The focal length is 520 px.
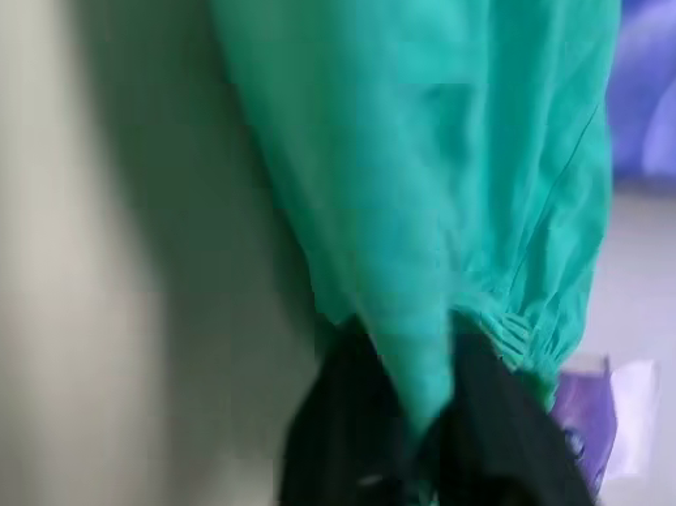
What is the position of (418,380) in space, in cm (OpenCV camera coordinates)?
(1.0, 1.6, 6.5)

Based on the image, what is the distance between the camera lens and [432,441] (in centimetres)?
6.4

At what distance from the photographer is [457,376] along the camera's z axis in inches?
2.53

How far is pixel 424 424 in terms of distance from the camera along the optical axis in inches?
2.52

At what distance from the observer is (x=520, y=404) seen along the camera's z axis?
0.206ft

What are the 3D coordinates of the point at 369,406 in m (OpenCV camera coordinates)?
(0.004, 0.018, 0.061)

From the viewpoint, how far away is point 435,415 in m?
0.064

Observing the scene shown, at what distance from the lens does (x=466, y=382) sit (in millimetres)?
63

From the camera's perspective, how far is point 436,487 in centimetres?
6.5

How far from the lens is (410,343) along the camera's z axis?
0.216 ft

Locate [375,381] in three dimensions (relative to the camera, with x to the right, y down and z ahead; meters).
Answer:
(0.005, 0.016, 0.063)

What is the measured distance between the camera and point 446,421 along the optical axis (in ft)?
0.208
